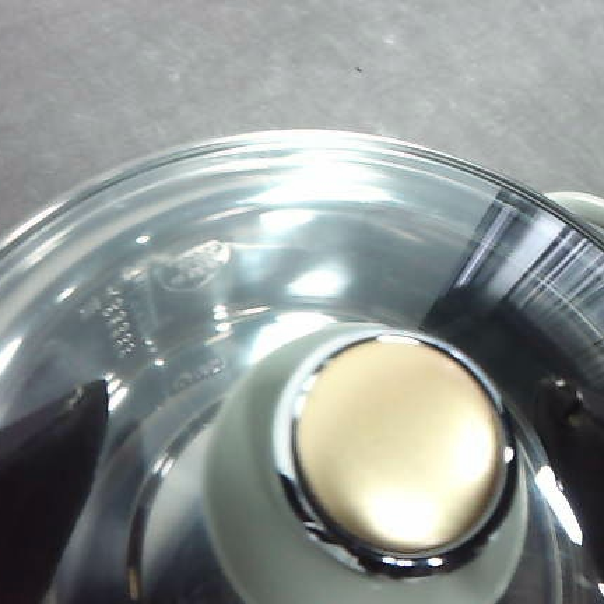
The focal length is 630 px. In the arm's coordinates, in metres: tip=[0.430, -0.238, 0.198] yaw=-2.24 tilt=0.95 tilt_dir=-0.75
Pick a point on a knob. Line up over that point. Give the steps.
Knob: at (399, 450)
Spot straight below the gripper: (324, 397)
Gap right in the image ≈ 0.013 m
Gap up in the image ≈ -0.014 m
Image right, in the arm's axes = (cos(yaw), sin(yaw)) = (cos(-2.24), sin(-2.24)) = (-0.620, -0.784)
Image up, in the arm's axes = (-sin(yaw), cos(yaw)) = (0.784, -0.620)
Move = gap right × image right + gap up × image up = 0.013 × (-0.620, -0.784) + (-0.014) × (0.784, -0.620) = (-0.019, -0.002) m
New position = tip + move = (0.430, -0.238) + (-0.019, -0.002) = (0.411, -0.240) m
Distance to move = √((-0.019)² + (-0.002)²) = 0.019 m
Lined up before moving (within 0.02 m)? 0.019 < 0.02, so yes
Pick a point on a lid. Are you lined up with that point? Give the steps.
Lid: at (218, 270)
Spot straight below the gripper: (324, 397)
Gap right in the image ≈ -0.031 m
Gap up in the image ≈ 0.075 m
Image right, in the arm's axes = (cos(yaw), sin(yaw)) = (cos(-2.24), sin(-2.24)) = (-0.620, -0.784)
Image up, in the arm's axes = (-sin(yaw), cos(yaw)) = (0.784, -0.620)
Move = gap right × image right + gap up × image up = -0.031 × (-0.620, -0.784) + 0.075 × (0.784, -0.620) = (0.078, -0.022) m
New position = tip + move = (0.430, -0.238) + (0.078, -0.022) = (0.508, -0.260) m
Distance to move = √(0.078² + (-0.022)²) = 0.081 m
Lined up (within 0.02 m)? 0.081 ≥ 0.02, so no
